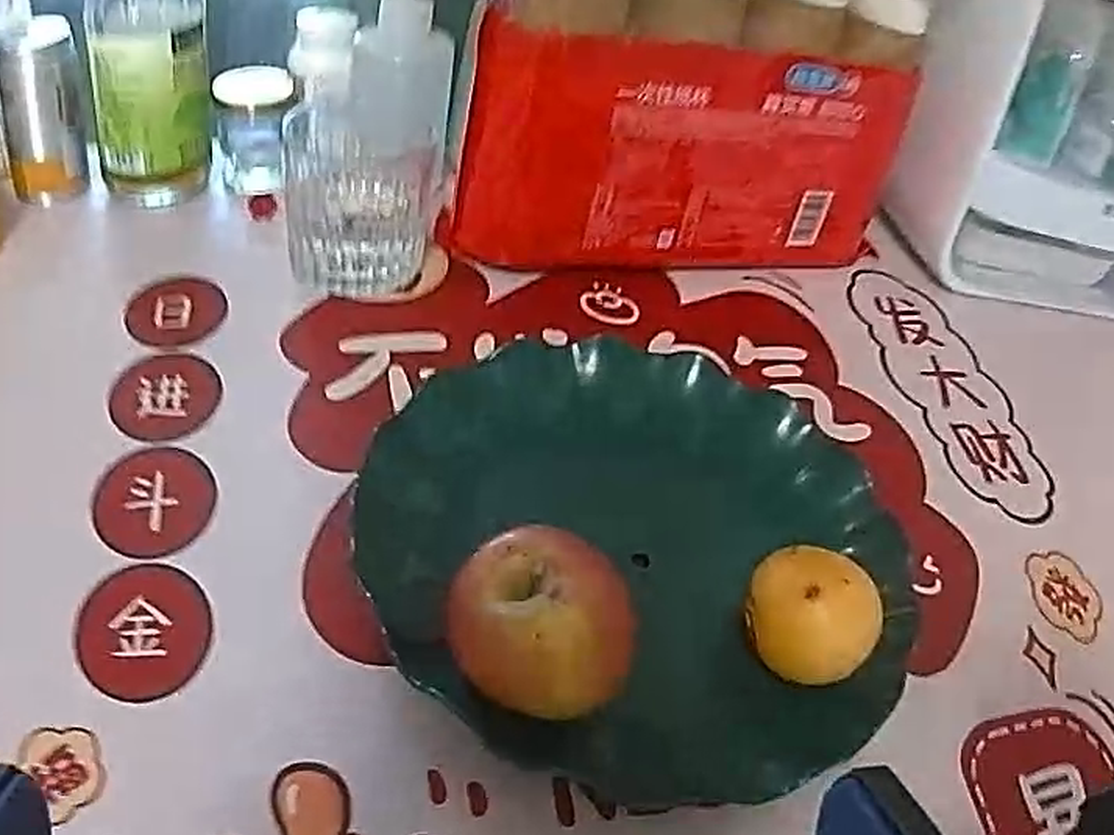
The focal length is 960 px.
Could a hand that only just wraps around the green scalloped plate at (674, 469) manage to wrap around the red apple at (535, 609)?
yes
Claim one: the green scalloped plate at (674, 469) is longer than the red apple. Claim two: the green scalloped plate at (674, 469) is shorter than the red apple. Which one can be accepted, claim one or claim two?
claim one
